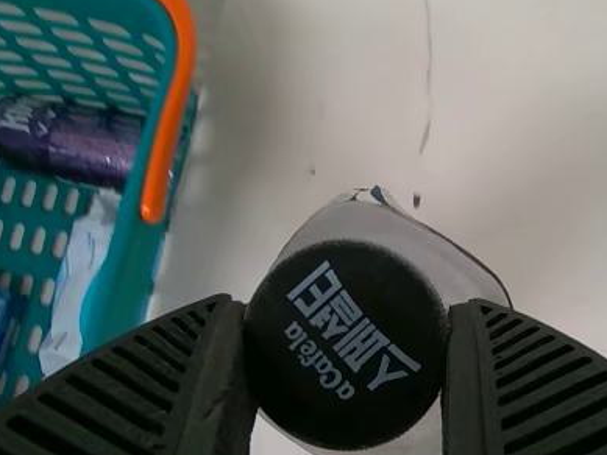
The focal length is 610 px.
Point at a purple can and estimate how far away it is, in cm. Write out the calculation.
Pixel: (75, 144)
Edge pixels: (54, 175), (67, 103)
Apparent size = √((67 − 54)² + (175 − 103)²) = 73 px
Real size ≈ 5.3 cm
Distance = focal length × real size ÷ apparent size = 610 × 5.3 ÷ 73 = 44.3 cm
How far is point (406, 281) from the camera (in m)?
0.115
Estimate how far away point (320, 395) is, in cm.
11.5
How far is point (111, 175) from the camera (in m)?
0.422
